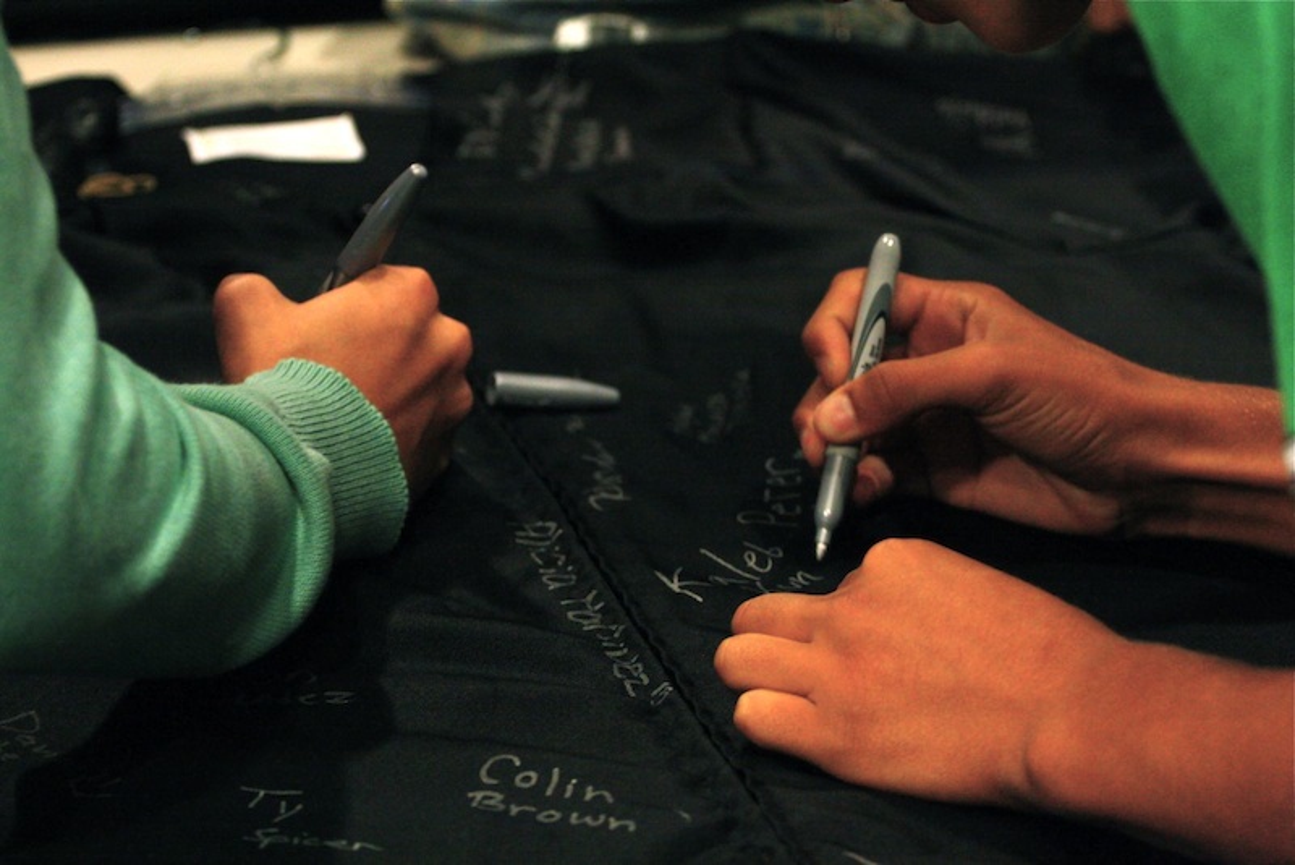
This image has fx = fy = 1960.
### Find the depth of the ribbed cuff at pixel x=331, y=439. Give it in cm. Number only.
68.7

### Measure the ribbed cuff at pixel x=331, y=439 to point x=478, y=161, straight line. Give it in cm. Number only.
34.5

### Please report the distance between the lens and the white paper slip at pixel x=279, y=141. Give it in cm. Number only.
101.4

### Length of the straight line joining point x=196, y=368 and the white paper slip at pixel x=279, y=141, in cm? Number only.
21.9

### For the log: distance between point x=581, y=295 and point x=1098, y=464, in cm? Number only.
26.4

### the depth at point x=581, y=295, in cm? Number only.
90.5

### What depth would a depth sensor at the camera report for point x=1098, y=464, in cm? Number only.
75.4

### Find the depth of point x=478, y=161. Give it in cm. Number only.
100.1

